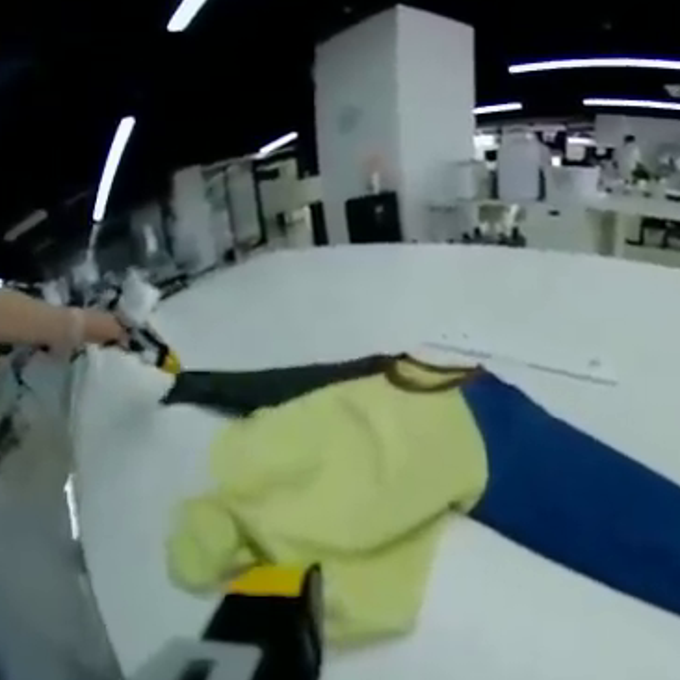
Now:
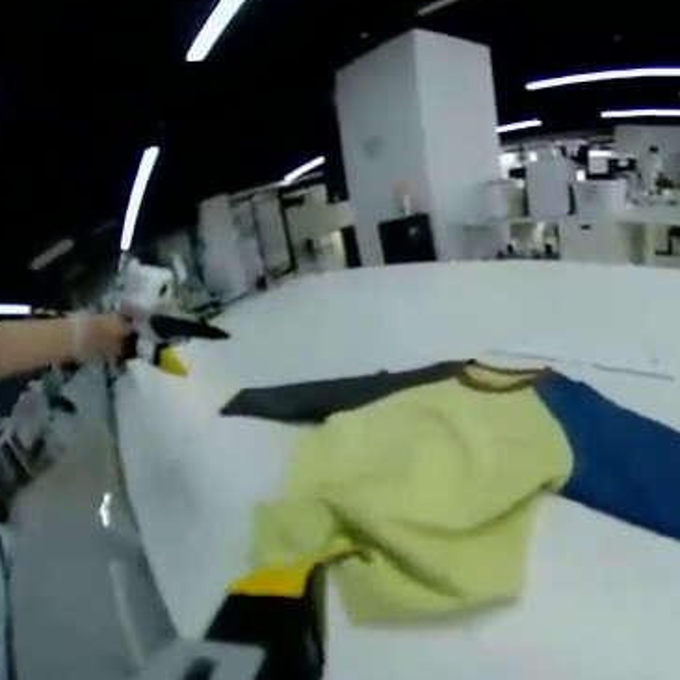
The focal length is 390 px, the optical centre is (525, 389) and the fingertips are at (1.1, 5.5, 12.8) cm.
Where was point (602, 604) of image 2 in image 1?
[499, 645]
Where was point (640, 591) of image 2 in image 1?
[542, 634]
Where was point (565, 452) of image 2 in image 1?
[482, 466]
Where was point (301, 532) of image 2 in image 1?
[210, 540]
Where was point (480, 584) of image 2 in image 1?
[371, 612]
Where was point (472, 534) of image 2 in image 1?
[369, 556]
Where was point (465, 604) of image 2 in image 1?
[354, 634]
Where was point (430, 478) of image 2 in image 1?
[336, 488]
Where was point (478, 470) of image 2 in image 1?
[388, 483]
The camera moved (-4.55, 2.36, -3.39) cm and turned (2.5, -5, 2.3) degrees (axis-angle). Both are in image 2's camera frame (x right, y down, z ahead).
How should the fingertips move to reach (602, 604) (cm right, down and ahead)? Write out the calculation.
Same point in image 1: (499, 645)
Lens distortion: too large to triangulate
Depth by eye ≈ 23.8 cm
Right of the camera ≈ 5.4 cm
Down from the camera ≈ 14.9 cm
Offset = (right, down, depth) − fingertips = (5.4, 14.9, 23.8) − (1.1, 5.5, 12.8) = (4.3, 9.4, 11.0) cm
Would closing now pinch that exact spot? no
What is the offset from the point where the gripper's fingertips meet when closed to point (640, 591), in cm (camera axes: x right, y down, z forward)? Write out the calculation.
Same point in image 1: (542, 634)
Lens distortion: too large to triangulate
Depth by eye ≈ 24.2 cm
Right of the camera ≈ 8.1 cm
Down from the camera ≈ 14.3 cm
Offset = (right, down, depth) − fingertips = (8.1, 14.3, 24.2) − (1.1, 5.5, 12.8) = (7.0, 8.8, 11.4) cm
Would closing now pinch that exact spot? no
